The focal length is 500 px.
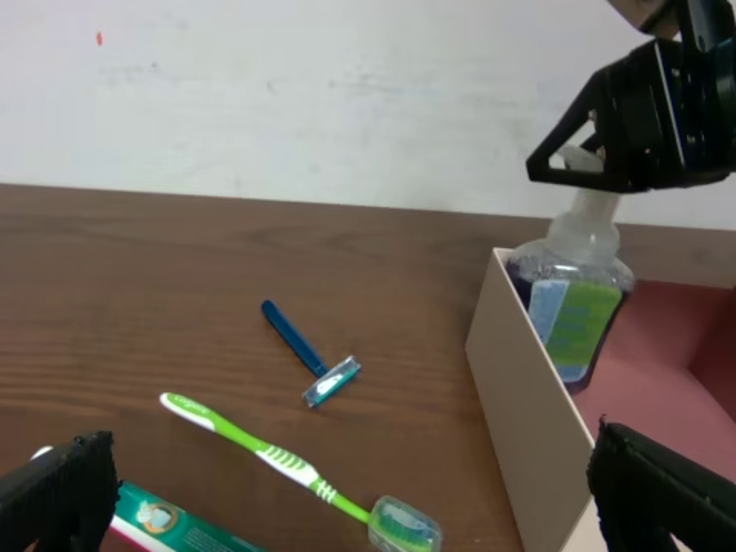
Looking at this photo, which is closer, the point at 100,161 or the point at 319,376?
the point at 319,376

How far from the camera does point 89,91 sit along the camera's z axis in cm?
51.9

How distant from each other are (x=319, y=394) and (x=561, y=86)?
1.504 feet

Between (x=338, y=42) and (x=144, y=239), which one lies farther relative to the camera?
(x=338, y=42)

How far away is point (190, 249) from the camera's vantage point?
1.586 ft

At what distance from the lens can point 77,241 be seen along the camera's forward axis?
1.533ft

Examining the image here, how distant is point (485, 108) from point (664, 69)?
1.176 feet

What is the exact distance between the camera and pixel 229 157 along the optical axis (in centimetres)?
57.4

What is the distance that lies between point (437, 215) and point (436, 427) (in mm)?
349

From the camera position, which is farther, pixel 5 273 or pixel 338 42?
pixel 338 42

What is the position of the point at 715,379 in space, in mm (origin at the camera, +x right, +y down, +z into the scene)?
(264, 79, 389)

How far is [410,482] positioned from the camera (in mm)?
288

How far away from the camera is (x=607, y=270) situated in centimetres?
31.5

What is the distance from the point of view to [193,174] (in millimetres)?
579

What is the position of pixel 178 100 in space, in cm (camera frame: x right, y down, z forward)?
(-20.8, -19.2, 53.3)

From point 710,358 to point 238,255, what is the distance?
41.1 cm

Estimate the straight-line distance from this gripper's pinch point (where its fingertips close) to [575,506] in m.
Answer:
0.163

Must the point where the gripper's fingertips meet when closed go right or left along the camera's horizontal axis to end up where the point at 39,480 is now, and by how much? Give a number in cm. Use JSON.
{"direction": "left", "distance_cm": 4.2}

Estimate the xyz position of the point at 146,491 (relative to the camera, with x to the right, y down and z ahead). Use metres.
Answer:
(-0.111, 0.108, 0.242)

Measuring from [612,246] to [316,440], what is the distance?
21.7 cm

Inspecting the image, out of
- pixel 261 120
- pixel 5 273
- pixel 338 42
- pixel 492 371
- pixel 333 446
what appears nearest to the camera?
pixel 333 446

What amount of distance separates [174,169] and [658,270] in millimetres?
566

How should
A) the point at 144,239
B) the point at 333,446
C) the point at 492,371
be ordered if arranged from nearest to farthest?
1. the point at 333,446
2. the point at 492,371
3. the point at 144,239

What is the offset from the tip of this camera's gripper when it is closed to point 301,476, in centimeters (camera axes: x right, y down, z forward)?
(-3.1, 7.5, 17.4)

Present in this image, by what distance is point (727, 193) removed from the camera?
67.8 cm

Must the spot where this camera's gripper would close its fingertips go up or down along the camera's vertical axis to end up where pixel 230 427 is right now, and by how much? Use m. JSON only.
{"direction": "down", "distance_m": 0.055}

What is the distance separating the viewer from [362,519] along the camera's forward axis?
0.851 ft
